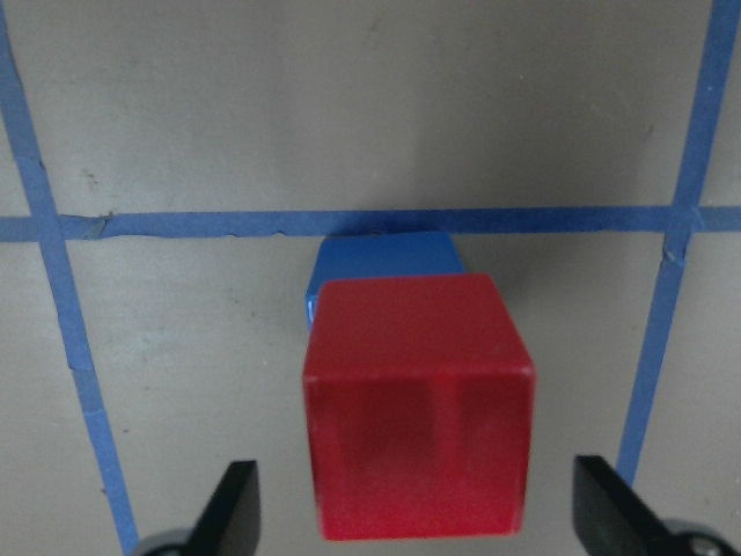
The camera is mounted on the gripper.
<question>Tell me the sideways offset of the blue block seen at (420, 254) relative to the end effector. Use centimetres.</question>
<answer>right 0.4 cm</answer>
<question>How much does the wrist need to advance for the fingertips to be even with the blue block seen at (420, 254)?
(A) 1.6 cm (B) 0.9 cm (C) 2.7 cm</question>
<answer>C</answer>
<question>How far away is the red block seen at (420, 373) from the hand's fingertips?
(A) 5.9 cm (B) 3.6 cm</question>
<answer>A</answer>
